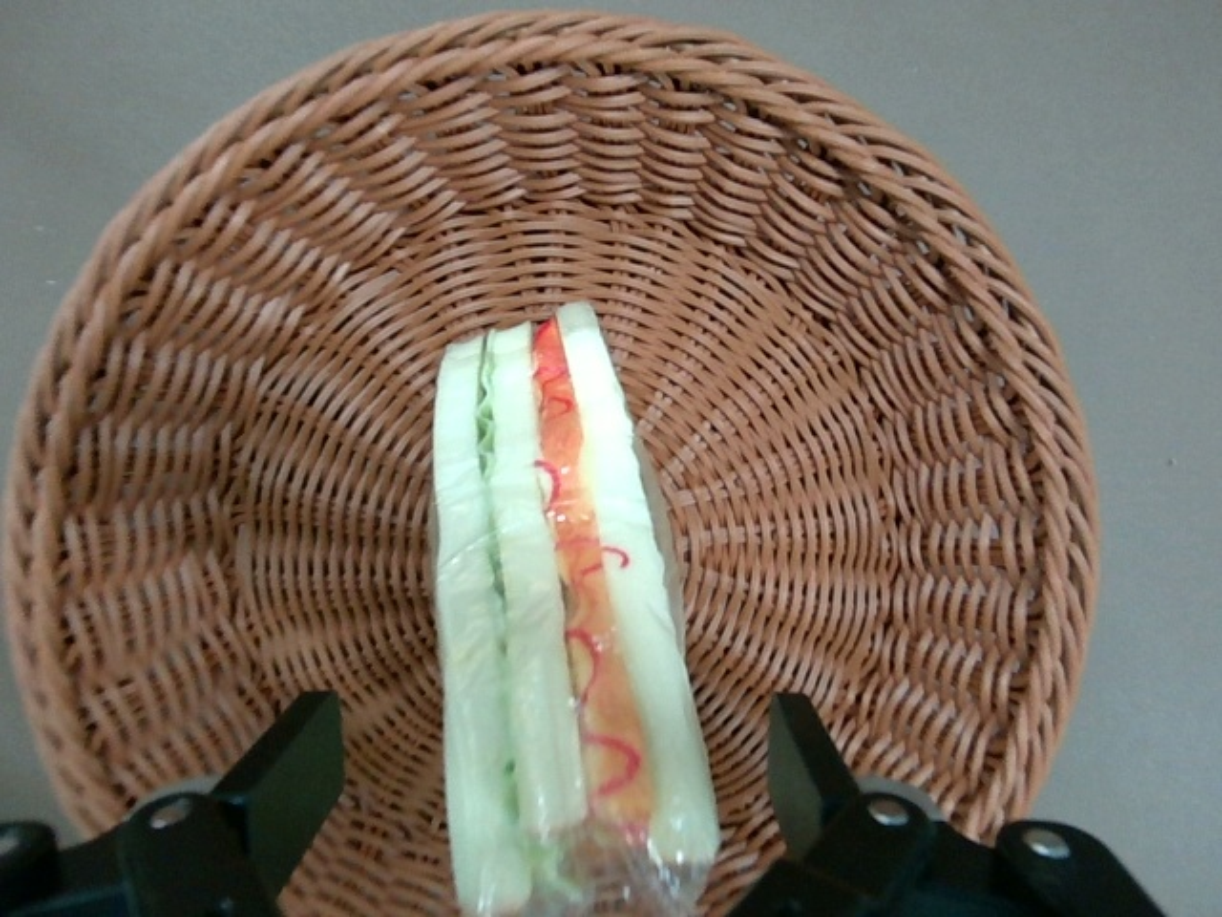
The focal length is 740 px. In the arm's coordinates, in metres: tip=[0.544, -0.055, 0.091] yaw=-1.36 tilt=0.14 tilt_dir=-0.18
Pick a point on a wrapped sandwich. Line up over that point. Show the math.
Wrapped sandwich: pixel (562, 610)
Where the gripper would land: (561, 705)
Error right in the image: about 0.001 m
Error up in the image: about 0.023 m
Image right, in the arm's axes = (cos(yaw), sin(yaw)) = (cos(-1.36), sin(-1.36)) = (0.209, -0.978)
Image up, in the arm's axes = (-sin(yaw), cos(yaw)) = (0.978, 0.209)
Move = error right * image right + error up * image up = 0.001 * (0.209, -0.978) + 0.023 * (0.978, 0.209) = (0.023, 0.004) m
New position = tip + move = (0.544, -0.055) + (0.023, 0.004) = (0.567, -0.051) m
Length of the move = sqrt(0.023^2 + 0.004^2) = 0.023 m
Already lined up (within 0.02 m)? 0.023 >= 0.02, so no
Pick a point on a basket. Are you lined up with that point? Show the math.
Basket: pixel (860, 383)
Where the gripper would land: (561, 705)
Error right in the image: about 0.096 m
Error up in the image: about 0.076 m
Image right, in the arm's axes = (cos(yaw), sin(yaw)) = (cos(-1.36), sin(-1.36)) = (0.209, -0.978)
Image up, in the arm's axes = (-sin(yaw), cos(yaw)) = (0.978, 0.209)
Move = error right * image right + error up * image up = 0.096 * (0.209, -0.978) + 0.076 * (0.978, 0.209) = (0.094, -0.078) m
New position = tip + move = (0.544, -0.055) + (0.094, -0.078) = (0.638, -0.133) m
Length of the move = sqrt(0.094^2 + (-0.078)^2) = 0.122 m
Lined up (within 0.02 m)? 0.122 >= 0.02, so no
